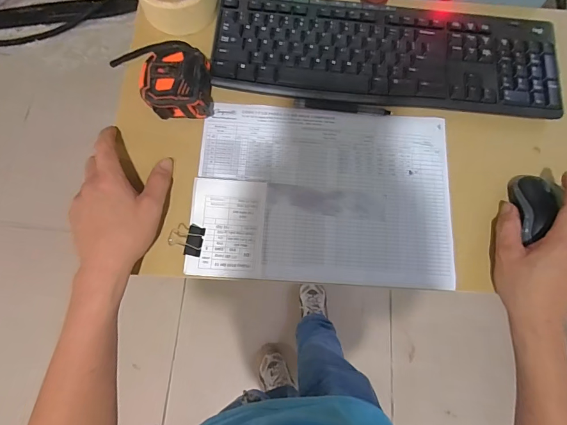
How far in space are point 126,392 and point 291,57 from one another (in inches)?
50.89

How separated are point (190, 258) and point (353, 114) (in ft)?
0.843

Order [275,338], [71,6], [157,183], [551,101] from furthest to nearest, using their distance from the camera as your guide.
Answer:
[71,6] → [275,338] → [551,101] → [157,183]

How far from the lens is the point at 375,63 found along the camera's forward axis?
0.449m

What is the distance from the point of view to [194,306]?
1403 mm

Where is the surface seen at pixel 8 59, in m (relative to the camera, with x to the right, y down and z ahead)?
(-1.223, -0.679, 1.636)

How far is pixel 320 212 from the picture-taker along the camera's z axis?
0.420m

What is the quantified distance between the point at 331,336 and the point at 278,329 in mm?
367

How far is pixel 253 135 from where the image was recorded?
44.1cm

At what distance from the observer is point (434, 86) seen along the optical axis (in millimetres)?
439

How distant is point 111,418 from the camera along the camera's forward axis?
13.91 inches

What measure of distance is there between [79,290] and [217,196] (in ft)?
0.537

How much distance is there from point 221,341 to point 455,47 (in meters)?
1.242

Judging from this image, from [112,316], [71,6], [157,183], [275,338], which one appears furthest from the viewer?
[71,6]

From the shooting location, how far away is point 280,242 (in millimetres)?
410

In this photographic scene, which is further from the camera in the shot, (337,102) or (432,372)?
(432,372)

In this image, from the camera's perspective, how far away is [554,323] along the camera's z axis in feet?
1.202

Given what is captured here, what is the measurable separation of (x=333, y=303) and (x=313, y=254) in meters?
1.049

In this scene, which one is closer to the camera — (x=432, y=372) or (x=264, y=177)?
(x=264, y=177)

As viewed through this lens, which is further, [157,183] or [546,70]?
[546,70]

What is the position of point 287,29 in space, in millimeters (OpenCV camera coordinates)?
(5, -227, 455)

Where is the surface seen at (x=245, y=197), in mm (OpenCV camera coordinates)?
(-43, -17, 417)

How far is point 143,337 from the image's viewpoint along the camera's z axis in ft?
4.388
